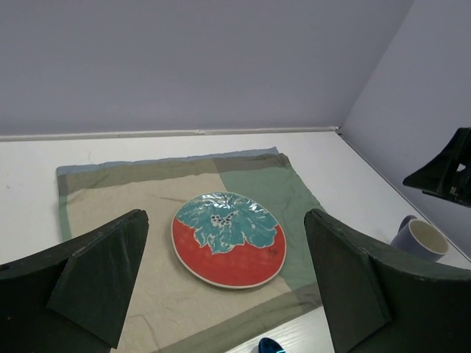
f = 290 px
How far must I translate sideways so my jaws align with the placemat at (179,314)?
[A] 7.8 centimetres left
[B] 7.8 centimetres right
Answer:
[A] 7.8 centimetres left
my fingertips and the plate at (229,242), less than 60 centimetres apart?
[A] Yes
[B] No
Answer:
[A] Yes
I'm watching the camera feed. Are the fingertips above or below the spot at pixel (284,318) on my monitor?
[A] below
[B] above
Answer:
[B] above
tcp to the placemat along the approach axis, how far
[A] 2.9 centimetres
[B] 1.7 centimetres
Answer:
[A] 2.9 centimetres
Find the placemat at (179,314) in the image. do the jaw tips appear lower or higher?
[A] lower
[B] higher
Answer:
[B] higher
